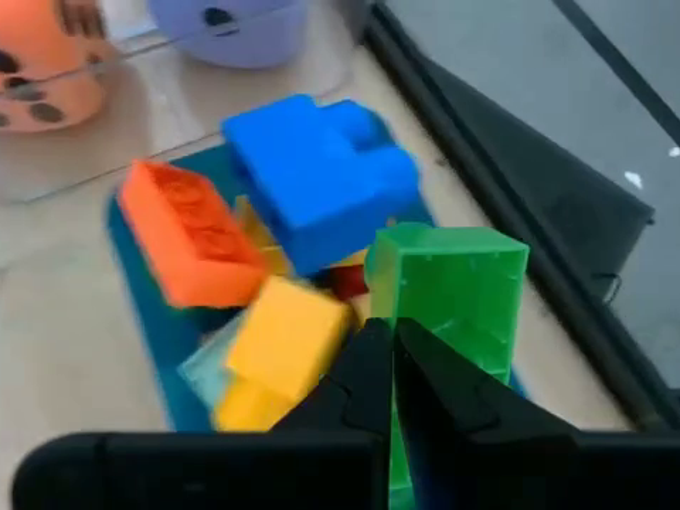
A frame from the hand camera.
(1) Calculate the distance from the point at column 452, row 129 to the point at column 312, row 142. Give it in mm. A rough figure will do.
Solution: 124
(2) Calculate the distance from the point at column 541, row 51 to the point at column 614, row 390. Give it in mm. A rough figure will do.
Solution: 1444
(3) Calculate the distance from the point at column 118, row 218 to the point at column 473, row 133. Give it in mm. A rough figure will do.
Solution: 190
(4) The point at column 541, row 51 is how far from the camera in mm? A rough figure will do.
Solution: 1406
